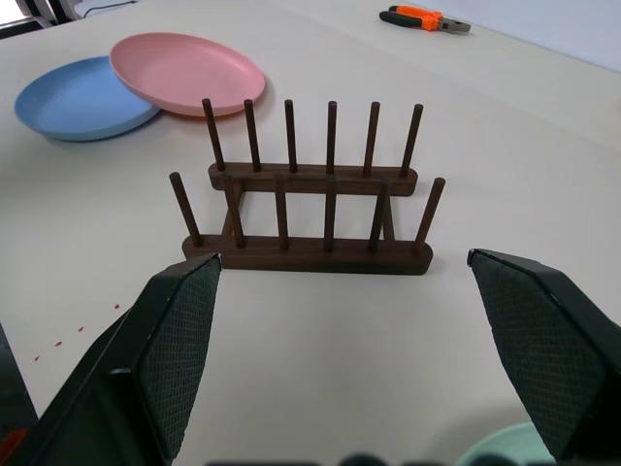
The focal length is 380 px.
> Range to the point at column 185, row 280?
78 mm
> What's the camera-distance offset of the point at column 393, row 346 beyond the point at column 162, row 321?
205 mm
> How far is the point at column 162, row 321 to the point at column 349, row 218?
292 mm
